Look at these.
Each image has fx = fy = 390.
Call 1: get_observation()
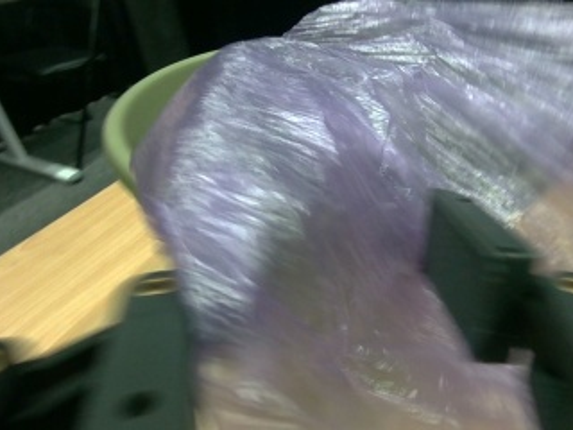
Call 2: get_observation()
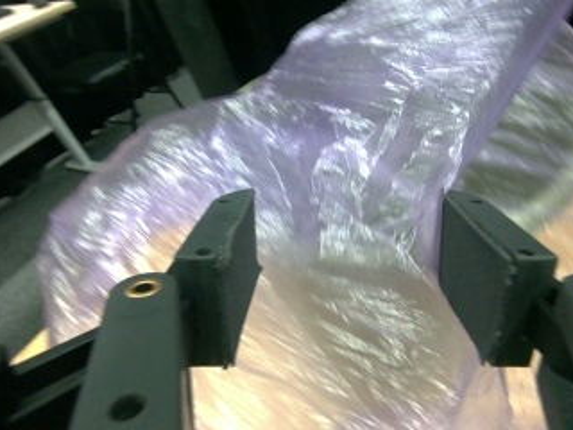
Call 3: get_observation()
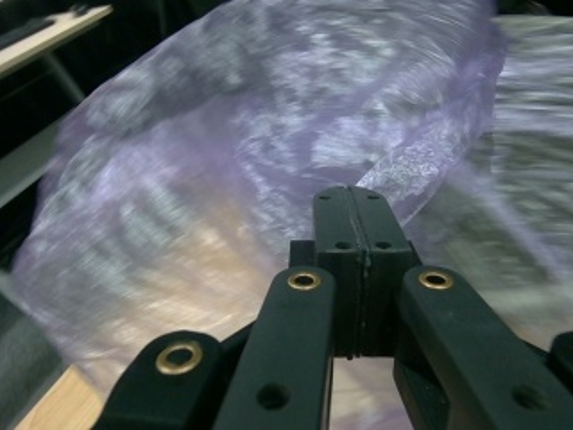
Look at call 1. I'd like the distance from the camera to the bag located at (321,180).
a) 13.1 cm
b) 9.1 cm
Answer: b
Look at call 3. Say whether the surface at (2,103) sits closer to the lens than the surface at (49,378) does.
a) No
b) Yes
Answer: a
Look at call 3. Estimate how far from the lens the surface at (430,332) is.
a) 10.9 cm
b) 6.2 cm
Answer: b
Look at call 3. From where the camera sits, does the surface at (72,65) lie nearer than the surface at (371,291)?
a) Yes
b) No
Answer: b
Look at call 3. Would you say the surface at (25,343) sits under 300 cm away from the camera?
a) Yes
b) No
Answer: a
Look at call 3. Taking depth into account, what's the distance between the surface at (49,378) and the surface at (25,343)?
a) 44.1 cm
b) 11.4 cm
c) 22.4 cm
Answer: c
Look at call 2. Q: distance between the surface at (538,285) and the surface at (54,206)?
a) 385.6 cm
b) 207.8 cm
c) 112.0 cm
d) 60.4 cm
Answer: b
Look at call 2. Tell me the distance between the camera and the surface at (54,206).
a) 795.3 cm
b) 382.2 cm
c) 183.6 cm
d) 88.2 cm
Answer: c
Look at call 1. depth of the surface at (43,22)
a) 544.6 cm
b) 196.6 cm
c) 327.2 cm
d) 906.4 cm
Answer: b
